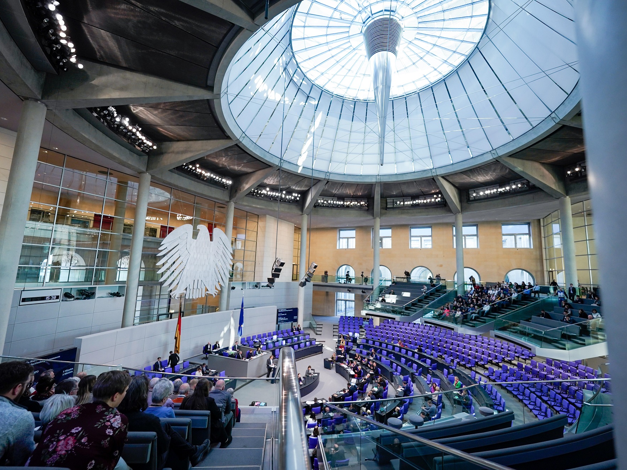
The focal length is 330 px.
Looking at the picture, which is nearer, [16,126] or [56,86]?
[56,86]

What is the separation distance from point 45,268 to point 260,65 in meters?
12.3

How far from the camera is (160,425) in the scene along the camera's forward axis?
123 inches

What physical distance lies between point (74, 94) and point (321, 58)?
1168 centimetres

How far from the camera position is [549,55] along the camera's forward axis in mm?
13423

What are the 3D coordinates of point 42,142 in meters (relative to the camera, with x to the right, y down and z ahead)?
(-10.67, -3.65, 13.26)

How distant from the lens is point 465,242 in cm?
2859

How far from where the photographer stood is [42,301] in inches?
493

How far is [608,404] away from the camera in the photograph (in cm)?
494

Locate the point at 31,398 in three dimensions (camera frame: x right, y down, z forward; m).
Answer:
(-4.06, 2.36, 4.84)

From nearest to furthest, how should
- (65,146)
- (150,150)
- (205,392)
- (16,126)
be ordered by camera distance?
(205,392), (16,126), (65,146), (150,150)

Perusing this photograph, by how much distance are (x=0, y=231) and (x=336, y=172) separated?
17533mm

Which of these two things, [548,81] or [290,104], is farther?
[290,104]

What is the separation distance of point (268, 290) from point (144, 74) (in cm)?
1824

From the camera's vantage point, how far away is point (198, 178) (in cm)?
2055

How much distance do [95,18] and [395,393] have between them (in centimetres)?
1546

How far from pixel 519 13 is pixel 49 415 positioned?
18641mm

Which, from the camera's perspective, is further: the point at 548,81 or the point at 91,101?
the point at 548,81

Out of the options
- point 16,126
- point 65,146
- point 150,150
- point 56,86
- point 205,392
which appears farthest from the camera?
point 150,150

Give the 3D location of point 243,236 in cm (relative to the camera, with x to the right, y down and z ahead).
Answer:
(-542, 13, 2583)

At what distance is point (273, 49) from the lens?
14.7 metres

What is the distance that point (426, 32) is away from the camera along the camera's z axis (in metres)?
15.7

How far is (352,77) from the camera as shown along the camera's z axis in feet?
61.7
